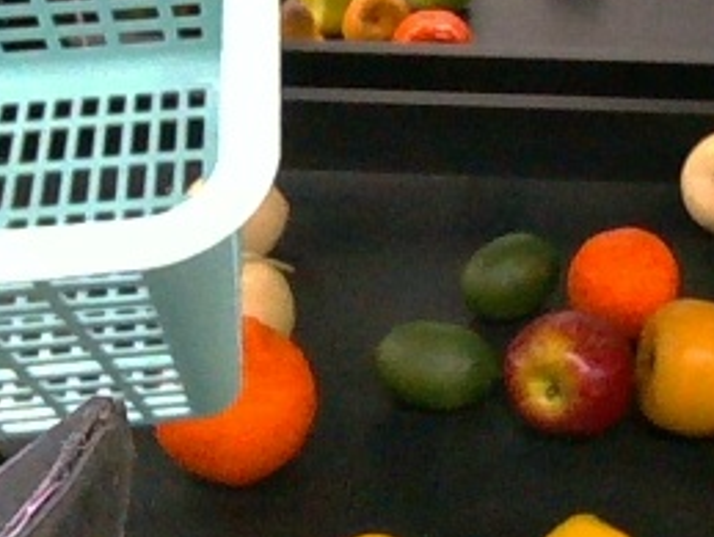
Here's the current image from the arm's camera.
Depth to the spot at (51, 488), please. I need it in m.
0.088 m
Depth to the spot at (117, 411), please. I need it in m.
0.103 m
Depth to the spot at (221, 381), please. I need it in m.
0.396 m
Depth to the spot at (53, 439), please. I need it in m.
0.095 m
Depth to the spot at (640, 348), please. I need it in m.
0.695 m
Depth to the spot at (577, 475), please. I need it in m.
0.670 m
